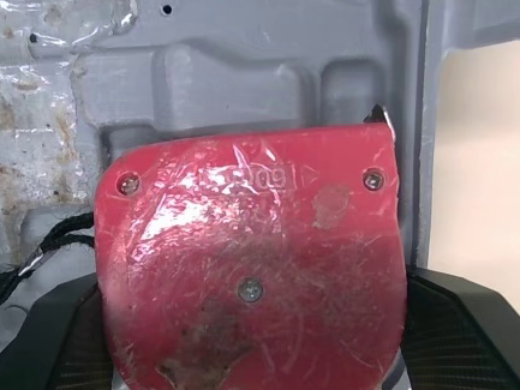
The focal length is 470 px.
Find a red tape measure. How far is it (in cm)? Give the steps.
Location: (246, 305)
Endpoints: (103, 303), (405, 271)
Size in the image = sqrt((405 - 103)**2 + (303 - 271)**2) = 304 px
Real size ~ 5.6 cm
Distance = focal length * real size / size in the image = 470 * 5.6 / 304 = 8.7 cm
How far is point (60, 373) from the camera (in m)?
0.066
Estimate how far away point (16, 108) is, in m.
0.110
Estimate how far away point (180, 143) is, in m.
0.088
